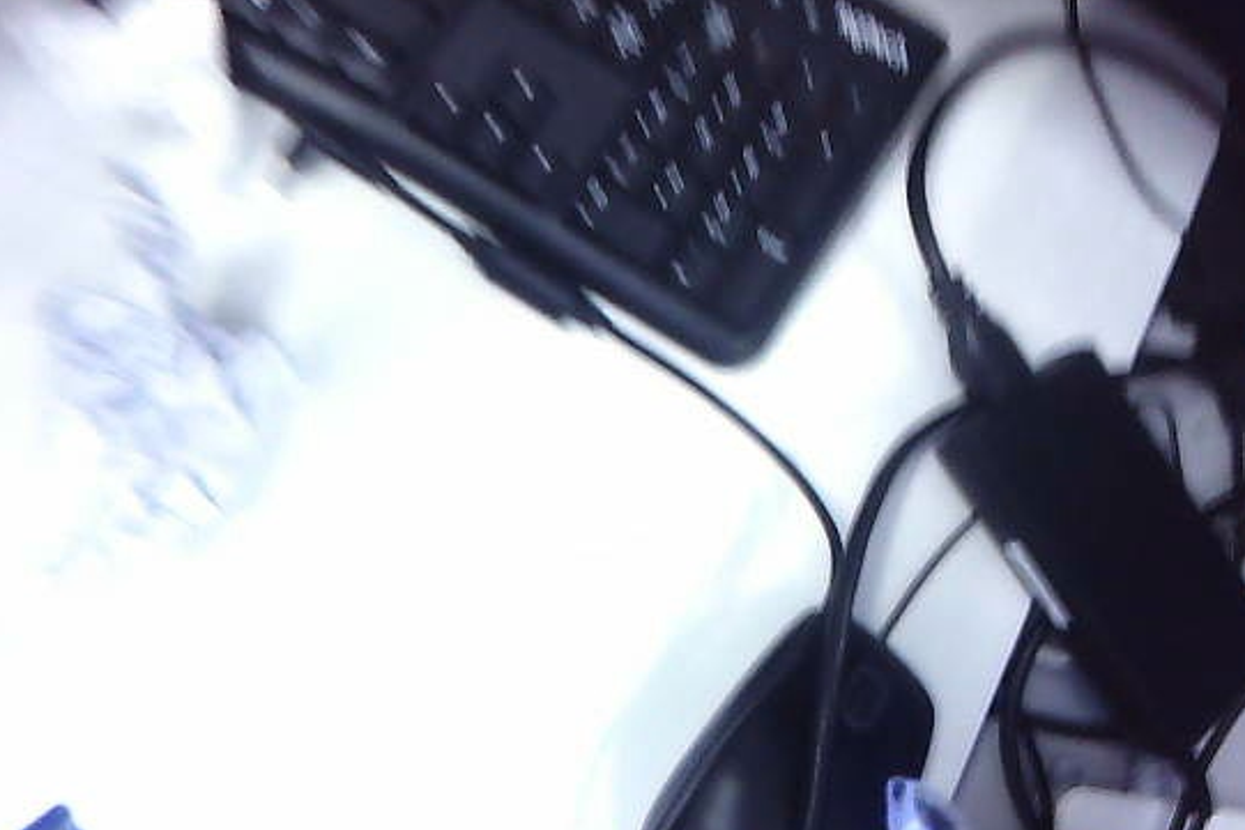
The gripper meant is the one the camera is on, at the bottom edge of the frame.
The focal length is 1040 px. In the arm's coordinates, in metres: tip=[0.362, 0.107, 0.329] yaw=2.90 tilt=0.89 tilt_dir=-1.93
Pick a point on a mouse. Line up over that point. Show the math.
Mouse: pixel (785, 792)
Spot straight below the gripper: (444, 777)
Offset right in the picture: about 0.096 m
Offset up in the picture: about -0.001 m
Picture right, in the arm's axes = (cos(yaw), sin(yaw)) = (cos(2.90), sin(2.90)) = (-0.971, 0.239)
Picture up, in the arm's axes = (-sin(yaw), cos(yaw)) = (-0.239, -0.971)
Move = offset right * picture right + offset up * picture up = 0.096 * (-0.971, 0.239) + (-0.001) * (-0.239, -0.971) = (-0.093, 0.024) m
Target = tip + move = (0.362, 0.107) + (-0.093, 0.024) = (0.269, 0.131) m
Distance to move = sqrt((-0.093)^2 + 0.024^2) = 0.096 m
Lined up already (within 0.02 m)? 0.096 >= 0.02, so no
